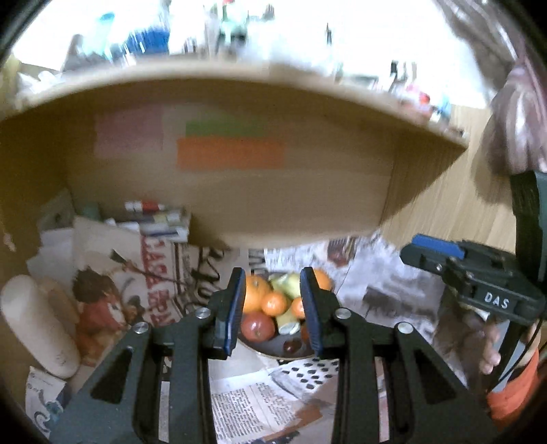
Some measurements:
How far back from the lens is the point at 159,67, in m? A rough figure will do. ~0.12 m
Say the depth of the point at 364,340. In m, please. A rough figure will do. ~0.06 m
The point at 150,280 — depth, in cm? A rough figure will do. ~28 cm
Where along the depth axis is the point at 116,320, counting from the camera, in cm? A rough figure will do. ~23 cm
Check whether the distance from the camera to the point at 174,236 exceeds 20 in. no
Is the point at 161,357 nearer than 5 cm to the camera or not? no
